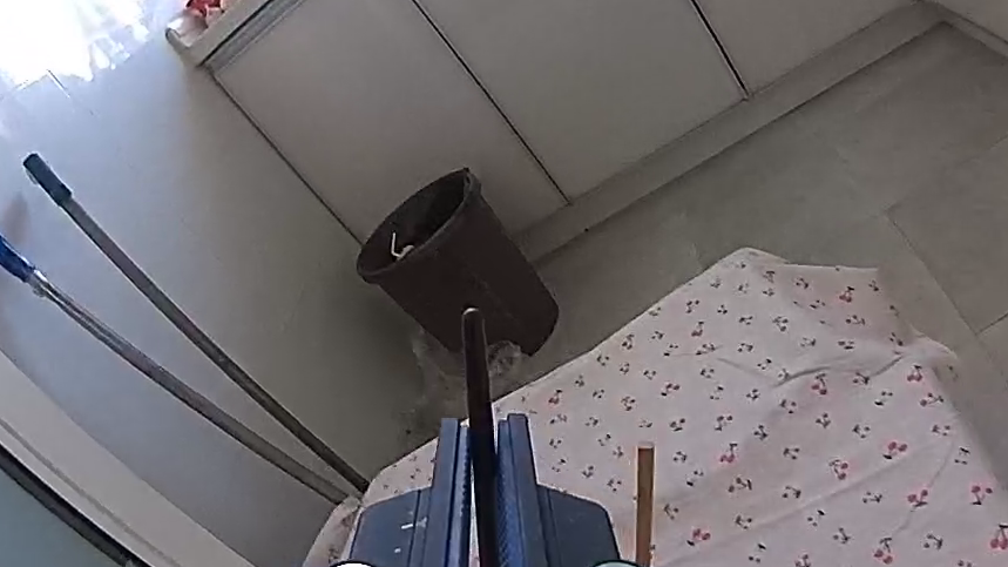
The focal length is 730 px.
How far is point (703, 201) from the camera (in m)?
1.277
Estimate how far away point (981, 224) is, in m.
0.796
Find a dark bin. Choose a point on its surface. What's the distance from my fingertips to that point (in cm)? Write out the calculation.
Where the fingertips would meet: at (492, 464), depth ≈ 12.9 cm
Dark bin: at (441, 254), depth ≈ 112.7 cm
Ahead = object depth - fingertip depth = 112.7 - 12.9 = 99.8 cm
Right of the fingertips ≈ -7.0 cm
Down from the fingertips ≈ -5.4 cm
Distance = √(ahead² + right² + down²) = √(99.8² + (-7.0)² + (-5.4)²) = 100.2 cm
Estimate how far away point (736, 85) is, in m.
1.246
